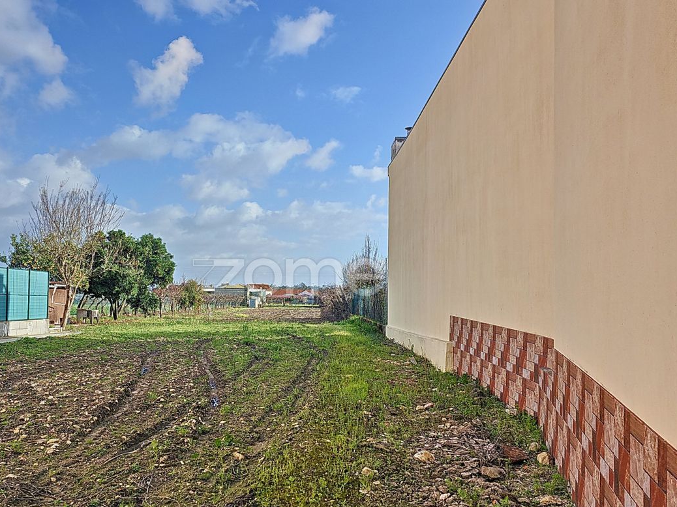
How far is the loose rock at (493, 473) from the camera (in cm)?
378.5
